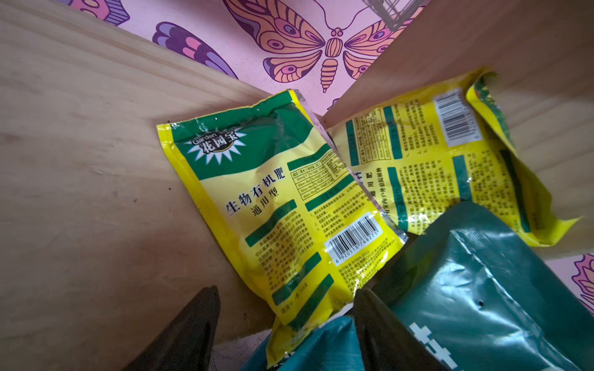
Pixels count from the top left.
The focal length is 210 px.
### In the image, to point at the yellow fertilizer bag @ 304,235, up or down for the end effector? Reply in plain English.
The gripper should go up.

### how far the barcode @ 363,231 from gripper fingers
Reply in plain English.
It measures 6.3 cm.

### what's the side-to-side gap from the fingers to the yellow fertilizer bag @ 304,235
Reply in plain English.
0.9 cm right.

### Ignoring left-right and up-down, how far ahead of the fingers along the tool axis is the yellow fertilizer bag @ 304,235? Reply in plain English.
It's 3.0 cm.

